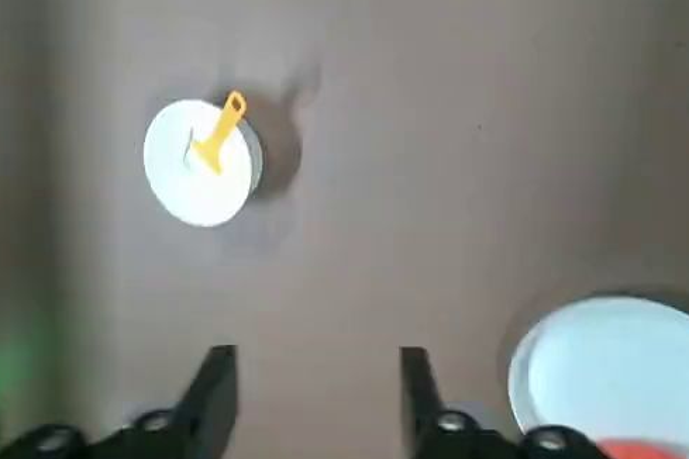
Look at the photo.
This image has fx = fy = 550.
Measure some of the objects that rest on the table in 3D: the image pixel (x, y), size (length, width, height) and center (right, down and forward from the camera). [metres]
- white round container: [183, 183], [0.119, 0.115, 0.041], [-0.134, -0.068, 0.529] m

